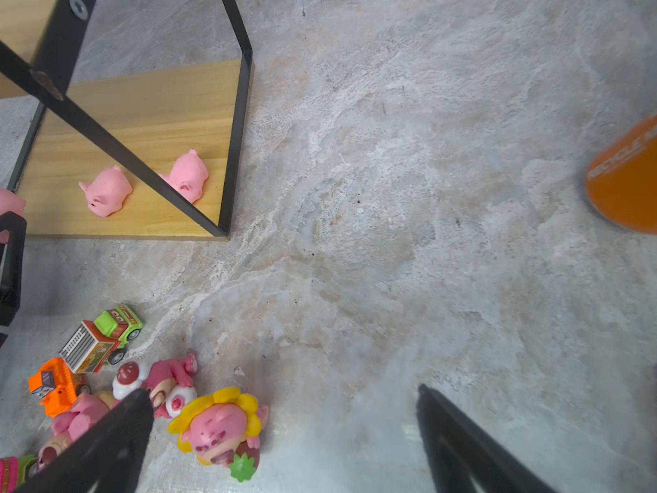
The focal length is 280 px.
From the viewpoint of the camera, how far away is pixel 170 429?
15.8 centimetres

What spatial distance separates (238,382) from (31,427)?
0.661ft

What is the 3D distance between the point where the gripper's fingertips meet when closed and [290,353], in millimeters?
127

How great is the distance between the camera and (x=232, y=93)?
0.926 feet

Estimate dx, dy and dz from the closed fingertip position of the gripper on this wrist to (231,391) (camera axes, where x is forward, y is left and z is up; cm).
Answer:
(7.2, 4.5, -3.4)

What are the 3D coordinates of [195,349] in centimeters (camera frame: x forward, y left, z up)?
(22.1, 11.4, -8.3)

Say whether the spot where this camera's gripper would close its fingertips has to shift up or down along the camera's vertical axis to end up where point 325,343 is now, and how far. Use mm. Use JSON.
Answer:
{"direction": "down", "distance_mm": 20}

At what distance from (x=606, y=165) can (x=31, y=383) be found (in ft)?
1.461

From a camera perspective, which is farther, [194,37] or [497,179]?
[194,37]

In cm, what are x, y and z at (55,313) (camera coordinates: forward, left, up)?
(23.8, 27.4, -6.4)

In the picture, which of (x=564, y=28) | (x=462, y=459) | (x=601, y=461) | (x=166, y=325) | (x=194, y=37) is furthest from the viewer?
(x=194, y=37)

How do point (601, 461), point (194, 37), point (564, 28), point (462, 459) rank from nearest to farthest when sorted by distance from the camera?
point (462, 459), point (601, 461), point (564, 28), point (194, 37)

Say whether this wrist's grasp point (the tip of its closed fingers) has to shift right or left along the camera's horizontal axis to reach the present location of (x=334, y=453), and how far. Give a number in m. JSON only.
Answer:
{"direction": "right", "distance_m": 0.019}

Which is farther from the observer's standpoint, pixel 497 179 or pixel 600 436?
pixel 497 179

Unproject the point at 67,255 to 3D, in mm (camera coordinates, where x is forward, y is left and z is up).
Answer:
(256, 279, -9)

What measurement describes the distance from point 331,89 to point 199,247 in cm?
20.0

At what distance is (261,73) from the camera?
0.301 m

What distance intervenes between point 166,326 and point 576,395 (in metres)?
0.299

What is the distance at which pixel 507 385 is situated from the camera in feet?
0.666

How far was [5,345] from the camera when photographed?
23.2 cm

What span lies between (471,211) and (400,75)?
14.4 centimetres

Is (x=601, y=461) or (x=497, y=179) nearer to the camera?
(x=601, y=461)

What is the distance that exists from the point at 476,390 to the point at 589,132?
0.206 m

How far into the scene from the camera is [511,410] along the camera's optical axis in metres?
0.199

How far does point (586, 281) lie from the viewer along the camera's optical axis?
219 mm

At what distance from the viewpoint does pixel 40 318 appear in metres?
0.238

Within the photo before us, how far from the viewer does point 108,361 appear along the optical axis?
212mm
